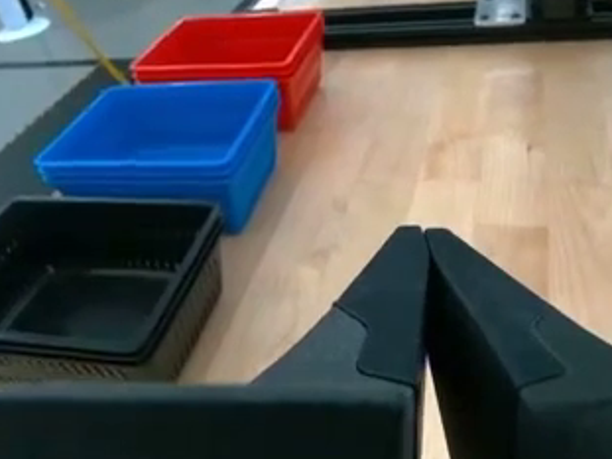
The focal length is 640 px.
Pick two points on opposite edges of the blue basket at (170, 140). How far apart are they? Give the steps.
Real span ≈ 16.8 cm
Edge pixels: (38, 156), (274, 156)
Span in the image = 274 − 38 = 236 px
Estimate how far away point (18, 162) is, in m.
2.346
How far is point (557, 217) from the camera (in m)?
0.426
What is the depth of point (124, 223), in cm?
40.8
